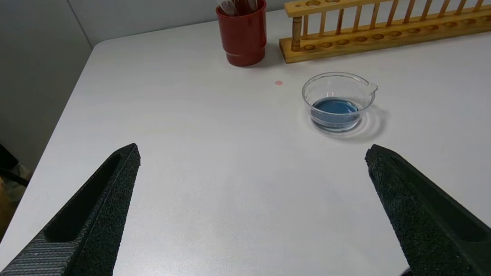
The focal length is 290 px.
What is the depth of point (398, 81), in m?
0.431
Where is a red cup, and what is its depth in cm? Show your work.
Pixel: (243, 28)
Opposite edges: (221, 38), (265, 30)
Size in pixels = sqrt((265 - 221)^2 + (38 - 30)^2) = 45 px
Actual size ≈ 7.3 cm
Depth = focal length * actual size / size in pixels = 290 * 7.3 / 45 = 47.0 cm
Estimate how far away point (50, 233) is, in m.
0.078
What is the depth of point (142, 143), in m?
0.425
